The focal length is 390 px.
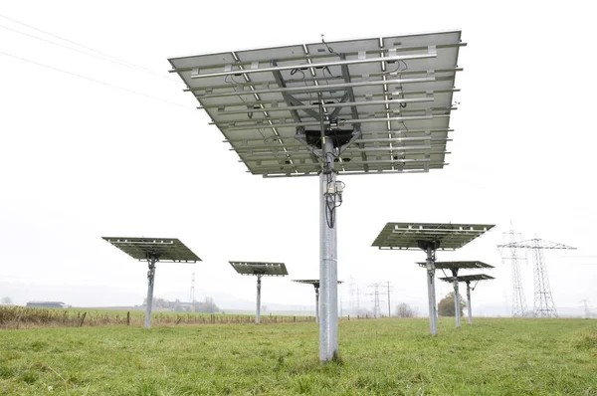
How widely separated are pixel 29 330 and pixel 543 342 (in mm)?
31238

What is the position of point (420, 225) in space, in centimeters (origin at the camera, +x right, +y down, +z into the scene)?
(758, 170, 2405)

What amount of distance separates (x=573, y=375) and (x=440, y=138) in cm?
786

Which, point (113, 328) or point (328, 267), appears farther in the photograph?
point (113, 328)

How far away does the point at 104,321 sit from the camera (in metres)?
36.7

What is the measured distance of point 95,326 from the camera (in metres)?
32.8

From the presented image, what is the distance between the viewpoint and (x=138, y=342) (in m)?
18.1

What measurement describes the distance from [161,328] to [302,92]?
86.1ft

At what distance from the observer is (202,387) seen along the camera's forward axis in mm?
8102

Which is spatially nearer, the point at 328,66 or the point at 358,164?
the point at 328,66

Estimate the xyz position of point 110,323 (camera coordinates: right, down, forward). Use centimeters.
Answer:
(-1783, 1196, 3675)

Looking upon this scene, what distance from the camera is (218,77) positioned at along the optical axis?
1133 cm

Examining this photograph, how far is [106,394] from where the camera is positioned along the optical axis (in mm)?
7457

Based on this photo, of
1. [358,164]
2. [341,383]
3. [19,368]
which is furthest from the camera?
[358,164]

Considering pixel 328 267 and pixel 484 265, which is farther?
pixel 484 265

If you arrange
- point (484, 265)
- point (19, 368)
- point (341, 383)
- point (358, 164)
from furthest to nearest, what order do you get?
point (484, 265), point (358, 164), point (19, 368), point (341, 383)

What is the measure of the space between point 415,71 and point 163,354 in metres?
12.5

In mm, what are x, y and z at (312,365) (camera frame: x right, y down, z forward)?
(391, 4546, 10484)

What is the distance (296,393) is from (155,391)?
2.74m

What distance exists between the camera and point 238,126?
516 inches

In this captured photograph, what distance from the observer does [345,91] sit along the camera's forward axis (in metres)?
11.5

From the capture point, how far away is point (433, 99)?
447 inches

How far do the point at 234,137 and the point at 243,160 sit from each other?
146 centimetres
